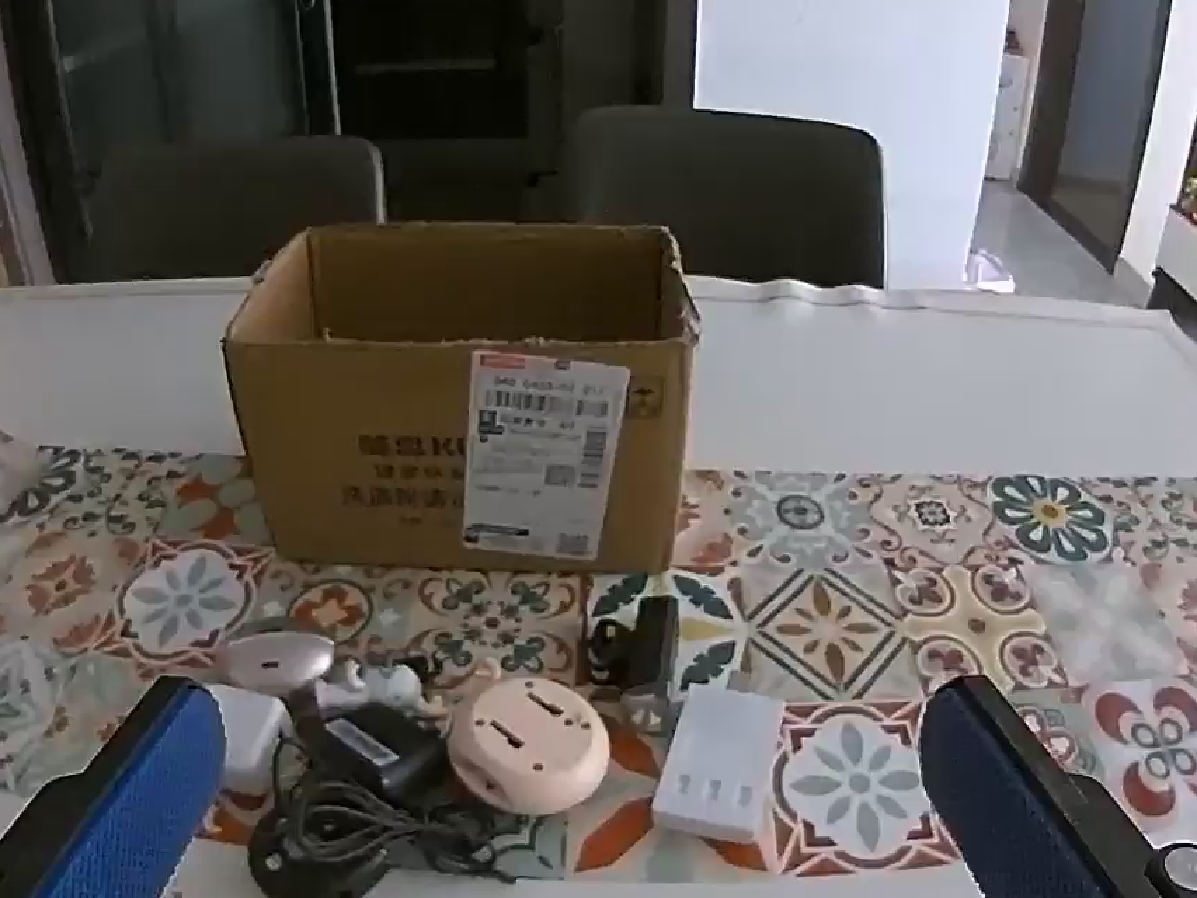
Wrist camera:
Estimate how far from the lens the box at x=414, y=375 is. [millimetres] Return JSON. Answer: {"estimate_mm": 405}
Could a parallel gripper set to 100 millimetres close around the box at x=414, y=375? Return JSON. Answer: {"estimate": false}
